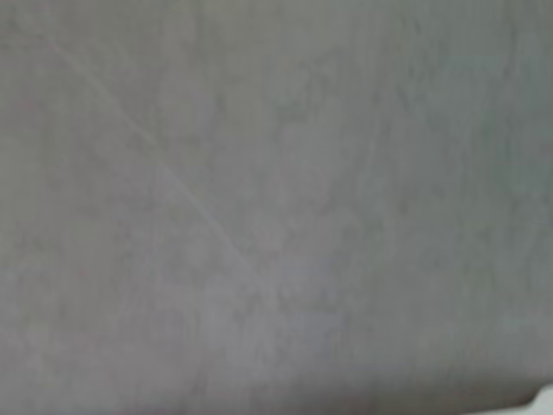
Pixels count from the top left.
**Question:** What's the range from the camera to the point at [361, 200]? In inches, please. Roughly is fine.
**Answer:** The camera is 16 inches from the point at [361, 200].

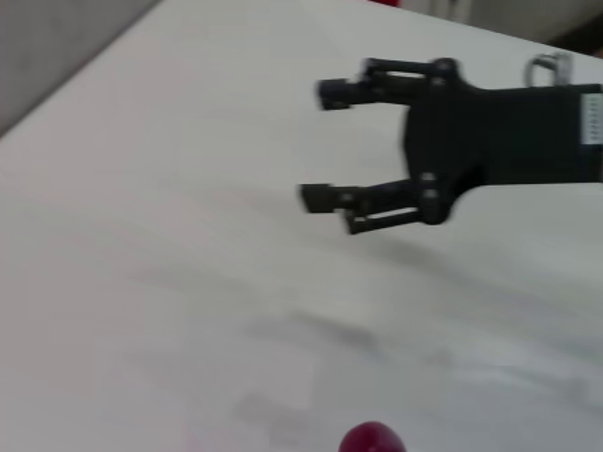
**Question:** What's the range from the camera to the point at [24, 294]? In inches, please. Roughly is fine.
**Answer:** The camera is 22 inches from the point at [24, 294].

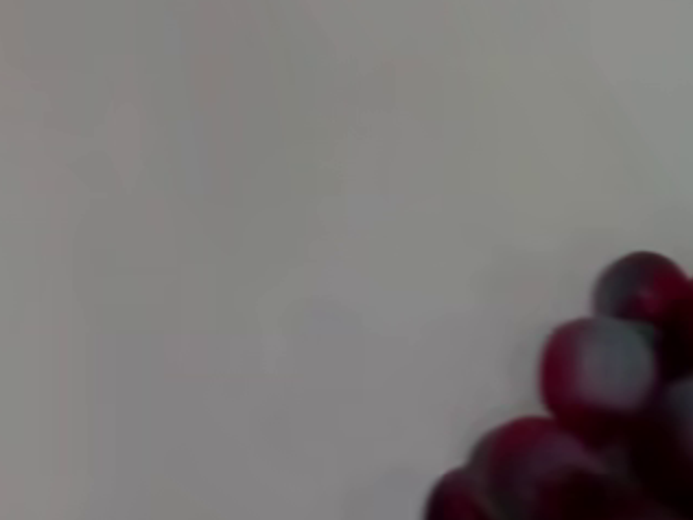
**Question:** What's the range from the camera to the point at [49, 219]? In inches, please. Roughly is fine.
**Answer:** The camera is 12 inches from the point at [49, 219].

